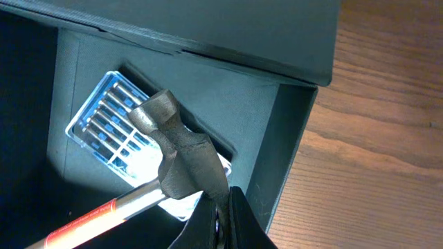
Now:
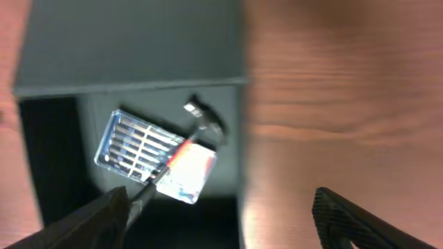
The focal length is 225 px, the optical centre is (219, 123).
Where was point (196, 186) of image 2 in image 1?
hidden
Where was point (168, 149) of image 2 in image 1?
hidden
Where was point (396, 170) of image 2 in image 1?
out of view
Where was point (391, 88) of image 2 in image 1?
out of view
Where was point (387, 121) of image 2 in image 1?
out of view
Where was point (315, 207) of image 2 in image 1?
on the gripper
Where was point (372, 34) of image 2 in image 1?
out of view
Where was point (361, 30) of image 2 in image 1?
out of view
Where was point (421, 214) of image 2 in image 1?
out of view
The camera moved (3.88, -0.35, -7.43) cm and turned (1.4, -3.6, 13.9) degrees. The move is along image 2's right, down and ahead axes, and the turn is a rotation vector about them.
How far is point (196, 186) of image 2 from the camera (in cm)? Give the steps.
Match in image 1: hidden, so can't triangulate
Depth: about 28.9 cm
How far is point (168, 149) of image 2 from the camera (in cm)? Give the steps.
Match in image 1: hidden, so can't triangulate
Depth: about 27.9 cm
